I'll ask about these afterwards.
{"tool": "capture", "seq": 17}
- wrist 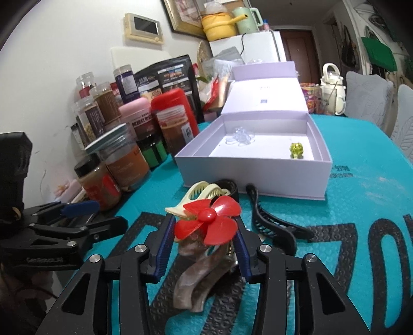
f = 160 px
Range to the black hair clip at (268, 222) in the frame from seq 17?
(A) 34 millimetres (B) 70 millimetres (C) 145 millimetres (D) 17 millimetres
(C)
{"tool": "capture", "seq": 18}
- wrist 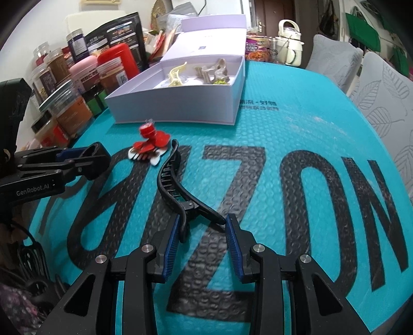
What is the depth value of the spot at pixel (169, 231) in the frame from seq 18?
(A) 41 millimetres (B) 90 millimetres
(B)
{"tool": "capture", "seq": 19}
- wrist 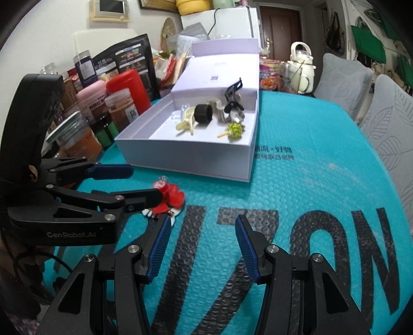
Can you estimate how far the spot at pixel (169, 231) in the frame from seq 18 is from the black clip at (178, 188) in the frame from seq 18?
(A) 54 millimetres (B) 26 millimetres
(A)
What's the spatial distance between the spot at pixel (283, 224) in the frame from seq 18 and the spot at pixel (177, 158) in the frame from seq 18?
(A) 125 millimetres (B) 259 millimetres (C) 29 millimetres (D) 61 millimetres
(A)
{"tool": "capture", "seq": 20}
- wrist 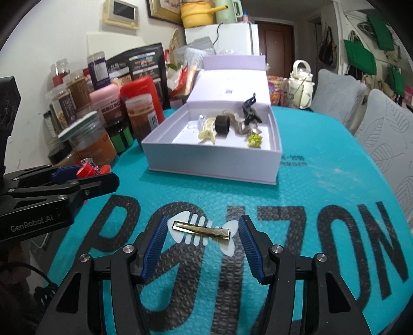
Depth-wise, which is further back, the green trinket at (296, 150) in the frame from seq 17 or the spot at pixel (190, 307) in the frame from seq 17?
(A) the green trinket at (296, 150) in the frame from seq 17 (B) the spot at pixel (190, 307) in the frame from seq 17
(A)
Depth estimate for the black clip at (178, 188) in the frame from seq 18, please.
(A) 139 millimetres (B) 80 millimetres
(A)
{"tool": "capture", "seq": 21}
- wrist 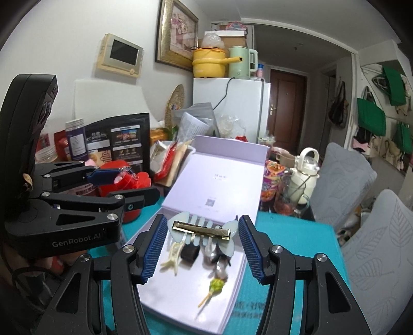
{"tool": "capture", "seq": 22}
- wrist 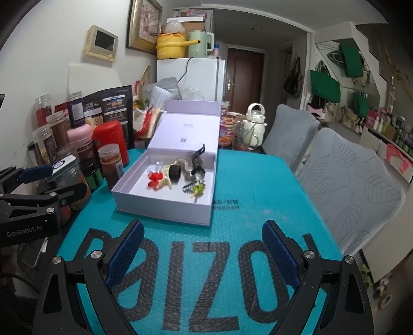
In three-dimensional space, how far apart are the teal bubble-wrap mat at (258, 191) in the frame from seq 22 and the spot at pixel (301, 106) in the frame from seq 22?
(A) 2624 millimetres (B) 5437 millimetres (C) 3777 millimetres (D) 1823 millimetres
(D)
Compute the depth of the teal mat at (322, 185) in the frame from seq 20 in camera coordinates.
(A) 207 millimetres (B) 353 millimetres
(A)
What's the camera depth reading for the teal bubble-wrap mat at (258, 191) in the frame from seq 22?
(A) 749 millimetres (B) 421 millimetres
(B)
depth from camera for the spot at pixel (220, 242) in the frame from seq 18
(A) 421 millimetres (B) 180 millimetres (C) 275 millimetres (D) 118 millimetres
(D)
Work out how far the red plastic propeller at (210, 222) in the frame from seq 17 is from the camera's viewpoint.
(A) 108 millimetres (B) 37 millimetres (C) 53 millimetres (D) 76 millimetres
(A)
